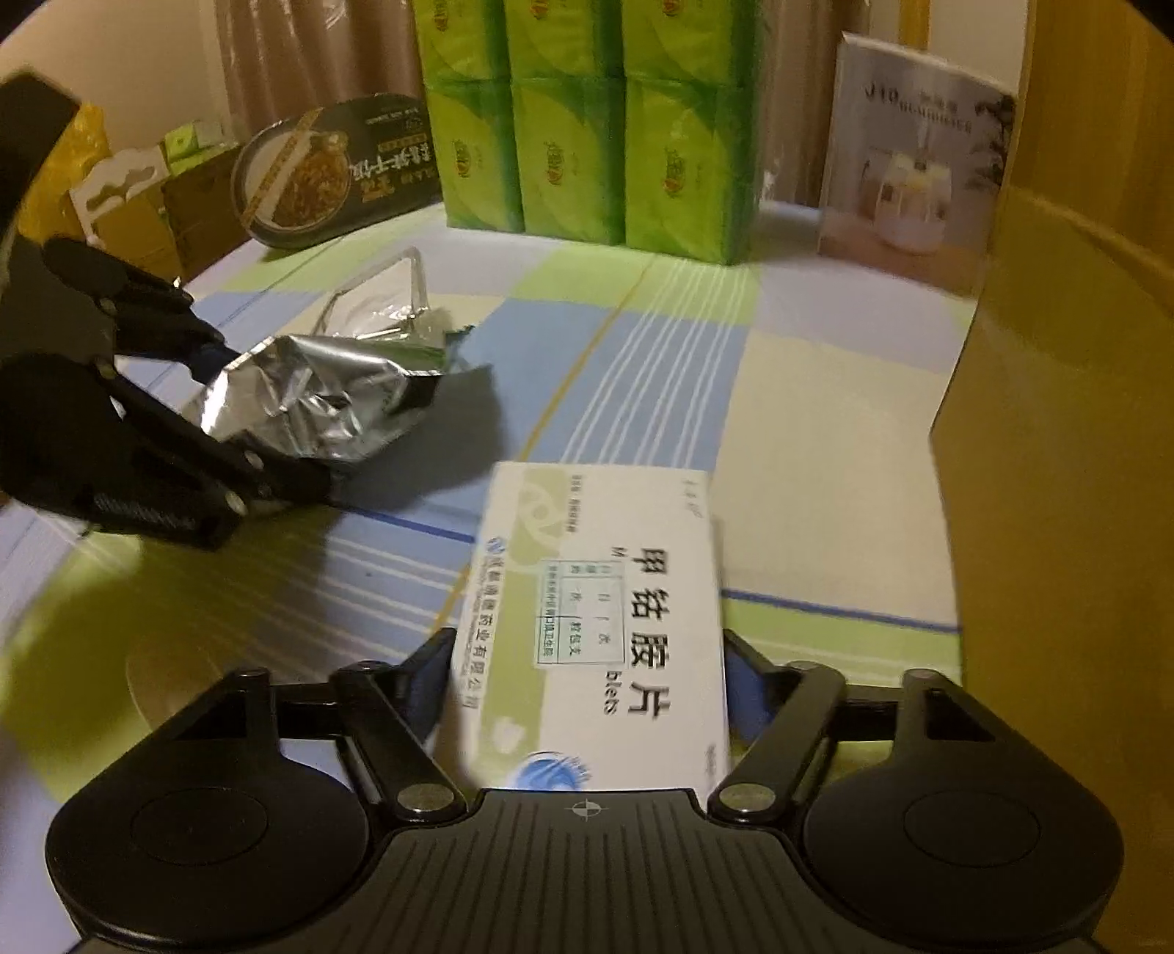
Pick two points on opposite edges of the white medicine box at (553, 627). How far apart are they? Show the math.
Physical size ~ 6.2 cm
Edge pixels: (461, 621), (721, 638)
Size in pixels = sqrt((721 - 461)**2 + (638 - 621)**2) = 261 px
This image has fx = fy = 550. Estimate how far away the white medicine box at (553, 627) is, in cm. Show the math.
Depth = focal length * physical size / size in pixels = 550 * 6.2 / 261 = 13.1 cm
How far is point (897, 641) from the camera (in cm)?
15.9
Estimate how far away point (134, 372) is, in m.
0.30
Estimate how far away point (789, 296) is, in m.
0.31
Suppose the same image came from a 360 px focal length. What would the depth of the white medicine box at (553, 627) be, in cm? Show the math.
Depth = focal length * physical size / size in pixels = 360 * 6.2 / 261 = 8.6 cm
